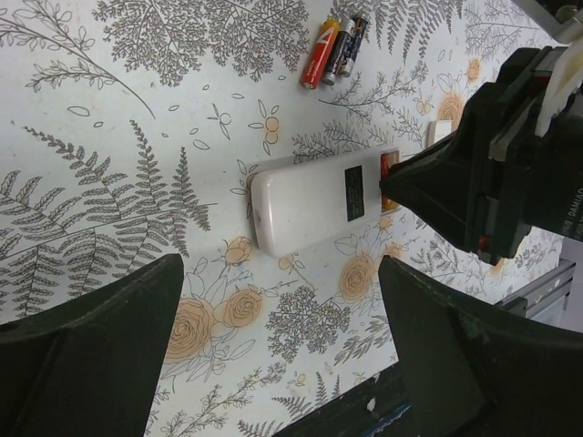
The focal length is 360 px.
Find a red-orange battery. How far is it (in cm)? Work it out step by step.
Position in the image: (321, 54)
Edge pixels: (307, 88), (334, 19)
Size in the image = √((334 - 307)² + (88 - 19)²) = 74 px
Real size ≈ 4.5 cm
Depth = focal length × real size / size in the image = 360 × 4.5 / 74 = 21.9 cm
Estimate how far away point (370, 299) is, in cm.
31.0
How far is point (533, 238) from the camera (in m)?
0.51
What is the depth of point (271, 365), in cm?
25.8
